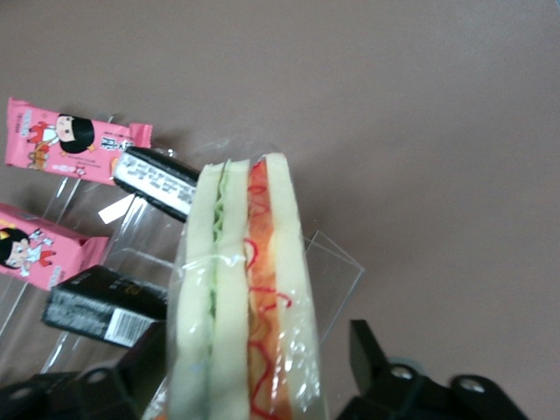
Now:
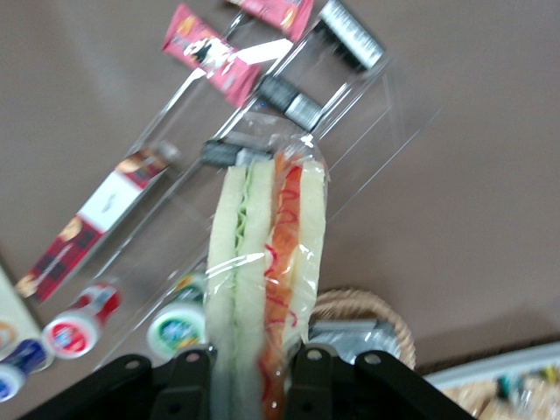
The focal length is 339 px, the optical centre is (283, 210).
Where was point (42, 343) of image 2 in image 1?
out of view
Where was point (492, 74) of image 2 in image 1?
[438, 157]
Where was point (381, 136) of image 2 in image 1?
[316, 275]
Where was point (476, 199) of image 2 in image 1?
[478, 321]
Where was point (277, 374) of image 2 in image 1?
moved
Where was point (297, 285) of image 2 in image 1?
moved
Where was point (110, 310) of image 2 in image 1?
out of view
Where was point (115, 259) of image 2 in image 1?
out of view
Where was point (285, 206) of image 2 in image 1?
moved
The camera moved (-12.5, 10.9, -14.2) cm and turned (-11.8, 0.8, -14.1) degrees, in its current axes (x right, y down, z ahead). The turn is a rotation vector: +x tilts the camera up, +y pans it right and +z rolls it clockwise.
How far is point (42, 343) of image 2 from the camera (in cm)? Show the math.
Same point in image 1: out of view, so can't triangulate
Estimated depth ~ 58.6 cm
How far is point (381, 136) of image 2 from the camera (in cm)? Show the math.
Same point in image 1: (316, 275)
Lens distortion: small
Corrected for the turn = (316, 275) rotated by (11.8, -0.8, 14.1) degrees = (303, 210)
Disparity in x = 303 - 381 = -78 px
Pixels from centre = 303 - 283 = 20 px
Depth = (focal length * move right - pixels from centre * move ahead) / disparity = (339 * (-12.5) - 20 * (-14.2)) / (-78) = (-4237.5 - (-284)) / (-78) = -3953.5 / (-78) = 50.7 cm
